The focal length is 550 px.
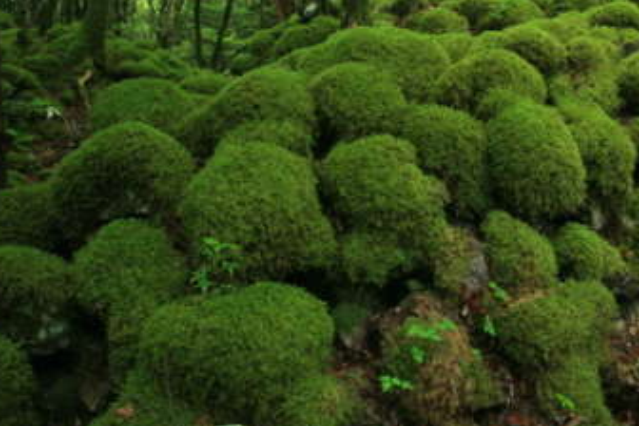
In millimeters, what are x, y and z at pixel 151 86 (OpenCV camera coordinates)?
(-1512, -1230, 5554)

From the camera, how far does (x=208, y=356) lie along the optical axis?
2704 millimetres

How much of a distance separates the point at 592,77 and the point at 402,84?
1653 millimetres

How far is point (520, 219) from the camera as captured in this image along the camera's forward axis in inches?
131

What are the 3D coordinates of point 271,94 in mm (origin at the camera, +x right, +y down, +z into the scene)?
(-298, -825, 3843)

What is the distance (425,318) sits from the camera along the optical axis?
2881mm

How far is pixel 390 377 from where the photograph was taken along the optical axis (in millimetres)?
2728

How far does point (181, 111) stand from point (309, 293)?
95.8 inches

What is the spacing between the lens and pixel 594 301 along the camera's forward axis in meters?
3.05

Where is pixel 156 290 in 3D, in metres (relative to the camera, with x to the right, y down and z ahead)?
(-0.77, 0.36, 3.13)

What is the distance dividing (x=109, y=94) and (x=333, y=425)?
431cm

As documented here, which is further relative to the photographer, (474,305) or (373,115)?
(373,115)

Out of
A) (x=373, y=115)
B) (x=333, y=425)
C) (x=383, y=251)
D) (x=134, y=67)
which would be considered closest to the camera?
(x=333, y=425)

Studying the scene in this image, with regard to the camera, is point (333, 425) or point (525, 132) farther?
point (525, 132)

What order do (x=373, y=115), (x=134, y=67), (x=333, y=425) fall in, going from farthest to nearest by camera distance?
1. (x=134, y=67)
2. (x=373, y=115)
3. (x=333, y=425)

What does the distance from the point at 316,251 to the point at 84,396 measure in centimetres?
127

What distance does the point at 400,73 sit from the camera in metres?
4.01

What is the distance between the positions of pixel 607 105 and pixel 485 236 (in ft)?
5.83

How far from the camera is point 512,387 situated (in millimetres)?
2886

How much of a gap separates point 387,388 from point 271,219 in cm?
106

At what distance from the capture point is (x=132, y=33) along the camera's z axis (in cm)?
2220

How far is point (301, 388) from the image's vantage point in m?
2.68

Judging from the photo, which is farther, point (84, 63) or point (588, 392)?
point (84, 63)
